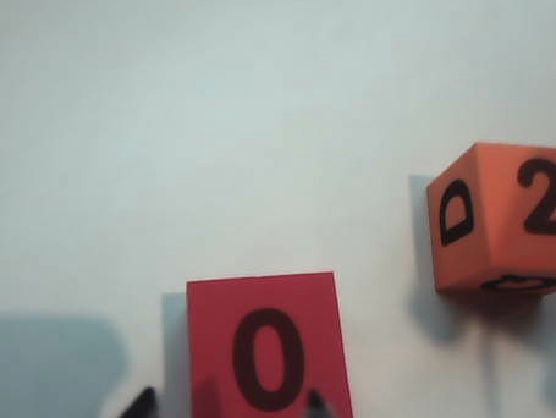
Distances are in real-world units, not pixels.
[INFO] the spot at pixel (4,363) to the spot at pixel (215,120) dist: 13.3 centimetres.
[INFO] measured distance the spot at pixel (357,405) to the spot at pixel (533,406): 7.6 centimetres.
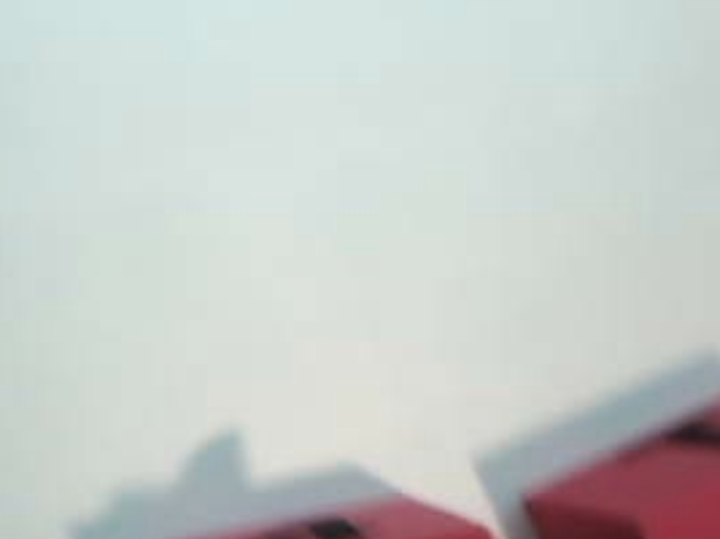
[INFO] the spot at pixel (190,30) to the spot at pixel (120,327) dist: 5.4 centimetres.
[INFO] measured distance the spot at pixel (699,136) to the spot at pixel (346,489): 9.3 centimetres.
